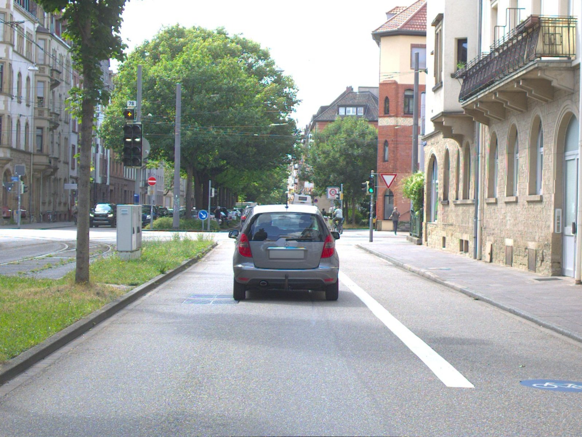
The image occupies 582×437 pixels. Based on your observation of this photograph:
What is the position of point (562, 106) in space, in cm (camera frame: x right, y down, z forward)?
(616, -253, 2822)

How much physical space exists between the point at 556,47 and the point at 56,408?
739 inches

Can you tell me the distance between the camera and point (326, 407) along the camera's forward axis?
9.30 metres

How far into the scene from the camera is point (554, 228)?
28.9 metres

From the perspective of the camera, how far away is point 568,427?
8.80 m

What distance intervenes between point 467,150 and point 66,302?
2784cm

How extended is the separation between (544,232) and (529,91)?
3658mm

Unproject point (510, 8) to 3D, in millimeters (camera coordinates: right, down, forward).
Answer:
(6171, -5863, 35001)

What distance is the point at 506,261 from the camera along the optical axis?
1368 inches

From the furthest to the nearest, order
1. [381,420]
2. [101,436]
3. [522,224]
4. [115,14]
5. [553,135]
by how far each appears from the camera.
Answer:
[522,224], [553,135], [115,14], [381,420], [101,436]

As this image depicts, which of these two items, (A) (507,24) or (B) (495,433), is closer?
(B) (495,433)

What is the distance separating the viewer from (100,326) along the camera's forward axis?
15.5m

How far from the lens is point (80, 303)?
1742 centimetres

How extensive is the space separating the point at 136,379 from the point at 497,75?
74.6ft

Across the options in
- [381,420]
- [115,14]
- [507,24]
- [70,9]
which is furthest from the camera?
[507,24]

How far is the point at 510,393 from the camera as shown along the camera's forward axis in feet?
34.0

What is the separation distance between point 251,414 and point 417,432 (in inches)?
52.2

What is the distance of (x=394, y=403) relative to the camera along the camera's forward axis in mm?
9513

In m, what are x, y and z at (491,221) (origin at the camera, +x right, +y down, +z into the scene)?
(6.01, 0.08, 37.32)

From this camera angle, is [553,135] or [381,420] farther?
[553,135]

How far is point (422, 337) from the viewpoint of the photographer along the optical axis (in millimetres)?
14824

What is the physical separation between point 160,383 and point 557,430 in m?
3.44

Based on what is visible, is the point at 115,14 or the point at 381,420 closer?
the point at 381,420
